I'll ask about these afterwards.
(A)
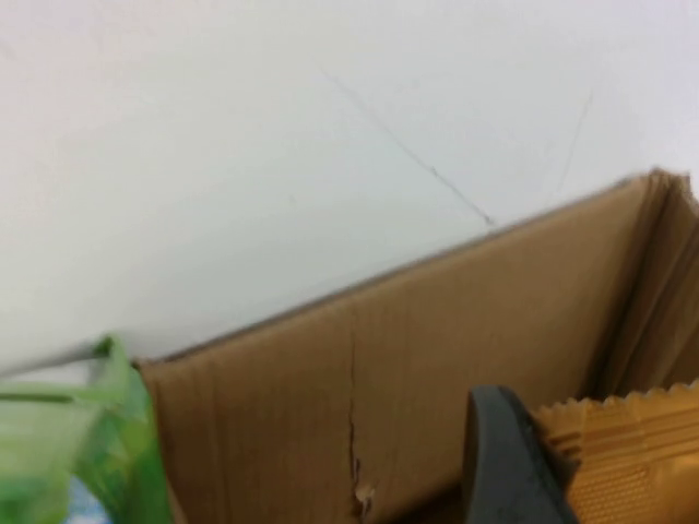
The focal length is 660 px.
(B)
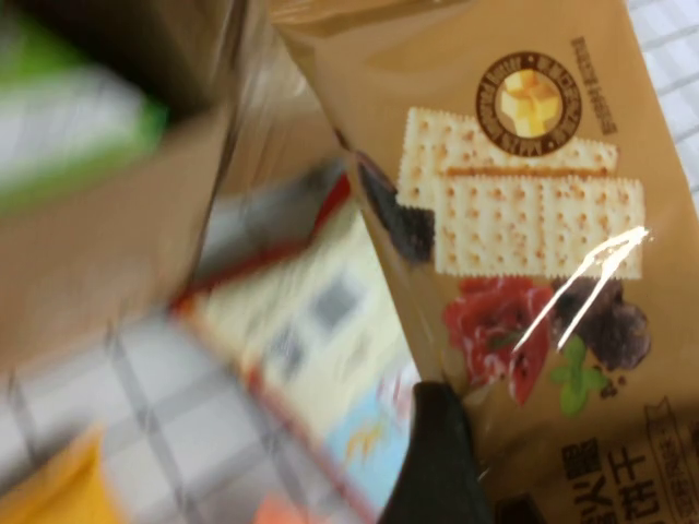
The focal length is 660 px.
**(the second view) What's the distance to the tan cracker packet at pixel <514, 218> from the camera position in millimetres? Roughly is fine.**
112 mm.

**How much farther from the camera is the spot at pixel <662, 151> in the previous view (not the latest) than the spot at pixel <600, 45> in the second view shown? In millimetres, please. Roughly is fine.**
178 mm.

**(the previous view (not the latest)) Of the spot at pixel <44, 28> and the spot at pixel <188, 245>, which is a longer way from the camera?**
The spot at pixel <188, 245>.

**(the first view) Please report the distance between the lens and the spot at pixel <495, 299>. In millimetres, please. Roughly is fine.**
279 mm.

